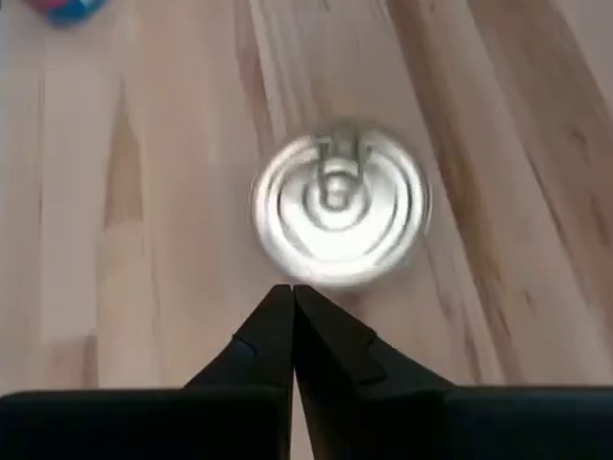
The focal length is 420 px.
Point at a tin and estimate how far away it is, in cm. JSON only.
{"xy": [341, 193], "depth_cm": 23.6}
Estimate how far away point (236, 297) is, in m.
0.24
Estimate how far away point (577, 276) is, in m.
0.20
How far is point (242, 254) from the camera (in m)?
0.25
